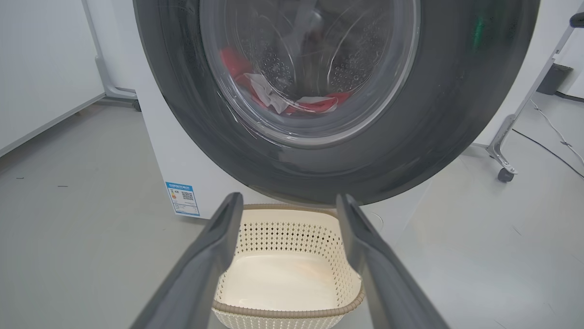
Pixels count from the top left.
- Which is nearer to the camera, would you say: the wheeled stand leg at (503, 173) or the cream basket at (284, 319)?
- The cream basket
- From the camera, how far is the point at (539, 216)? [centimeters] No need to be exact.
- 70 centimeters
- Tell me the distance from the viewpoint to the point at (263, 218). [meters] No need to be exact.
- 0.47 meters
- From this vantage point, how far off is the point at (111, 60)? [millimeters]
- 937 millimeters
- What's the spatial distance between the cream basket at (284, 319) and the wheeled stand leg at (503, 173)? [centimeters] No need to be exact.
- 98 centimeters
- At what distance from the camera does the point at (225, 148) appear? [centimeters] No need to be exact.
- 34 centimeters
